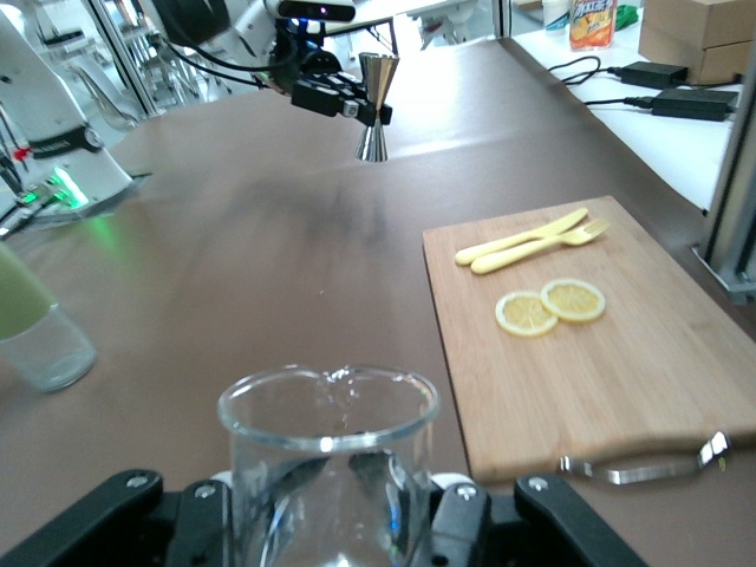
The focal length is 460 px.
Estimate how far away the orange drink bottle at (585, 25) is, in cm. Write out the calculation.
Real size: about 10.1 cm
Opposite edges: (569, 25), (614, 25)
Size in pixels = 614 - 569 = 45 px
Depth = focal length * real size / size in pixels = 460 * 10.1 / 45 = 103.2 cm
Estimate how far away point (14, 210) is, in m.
0.91
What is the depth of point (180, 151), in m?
1.13
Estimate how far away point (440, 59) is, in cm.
129.9
